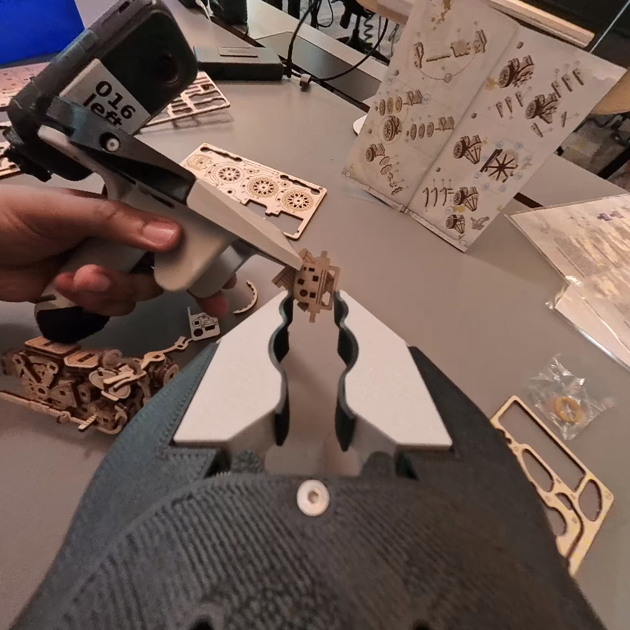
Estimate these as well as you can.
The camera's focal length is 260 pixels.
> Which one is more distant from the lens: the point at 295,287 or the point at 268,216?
point at 268,216
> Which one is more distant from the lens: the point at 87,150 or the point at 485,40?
point at 485,40
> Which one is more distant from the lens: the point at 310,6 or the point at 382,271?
point at 310,6
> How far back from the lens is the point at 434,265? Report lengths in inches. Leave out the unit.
11.2
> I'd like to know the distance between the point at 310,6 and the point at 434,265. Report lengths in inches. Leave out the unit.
20.2
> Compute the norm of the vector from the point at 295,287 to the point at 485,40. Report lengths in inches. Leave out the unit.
11.0
